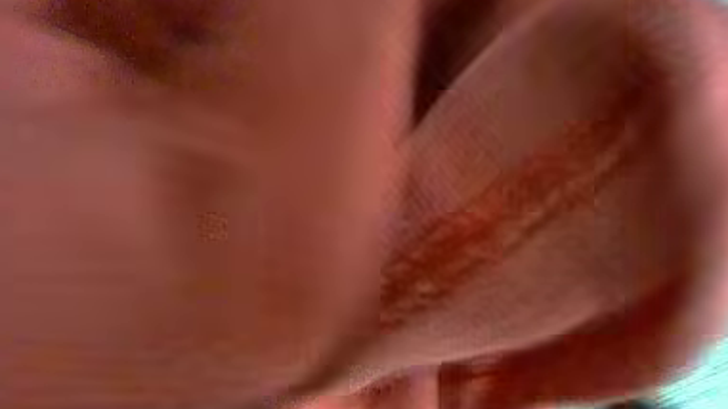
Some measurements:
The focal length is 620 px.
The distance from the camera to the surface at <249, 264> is 81 mm.
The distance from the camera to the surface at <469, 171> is 83 mm.
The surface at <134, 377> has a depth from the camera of 74 mm.
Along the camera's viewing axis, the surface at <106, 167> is 82 mm out.
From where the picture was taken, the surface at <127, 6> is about 99 mm away.
